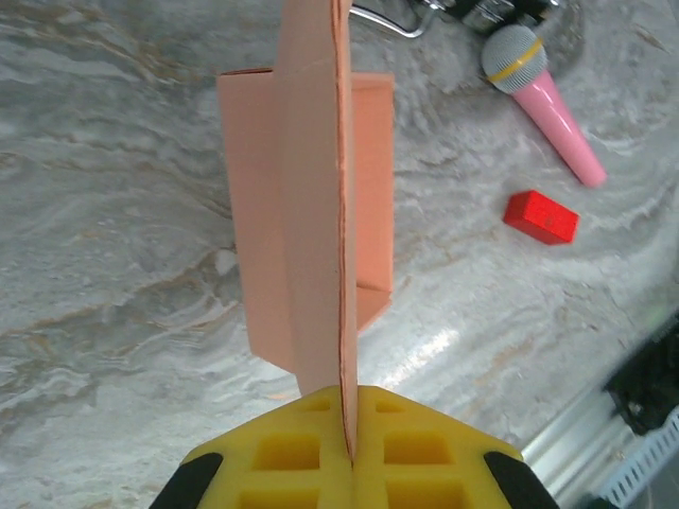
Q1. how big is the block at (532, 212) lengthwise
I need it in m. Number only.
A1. 0.067

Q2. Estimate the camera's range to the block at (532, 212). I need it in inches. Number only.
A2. 14.6

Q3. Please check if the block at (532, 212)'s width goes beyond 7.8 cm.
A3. nope

